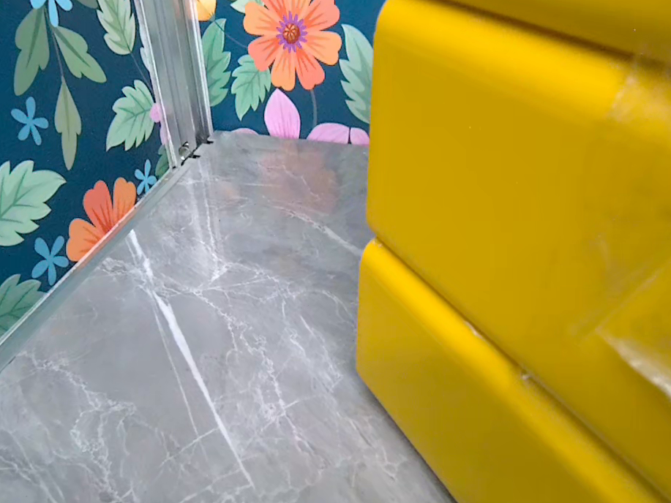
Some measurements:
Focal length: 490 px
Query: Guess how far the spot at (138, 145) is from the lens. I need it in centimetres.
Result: About 41.7 centimetres
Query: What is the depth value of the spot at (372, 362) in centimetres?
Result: About 21.4 centimetres
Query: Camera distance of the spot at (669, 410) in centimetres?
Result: About 10.0 centimetres
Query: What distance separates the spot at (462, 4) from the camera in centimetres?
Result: About 12.6 centimetres
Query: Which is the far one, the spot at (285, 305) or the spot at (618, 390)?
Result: The spot at (285, 305)
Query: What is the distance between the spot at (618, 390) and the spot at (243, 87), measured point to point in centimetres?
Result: About 43.6 centimetres
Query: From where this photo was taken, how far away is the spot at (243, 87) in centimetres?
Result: About 48.0 centimetres
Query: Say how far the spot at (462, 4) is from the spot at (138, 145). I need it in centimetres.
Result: About 35.3 centimetres
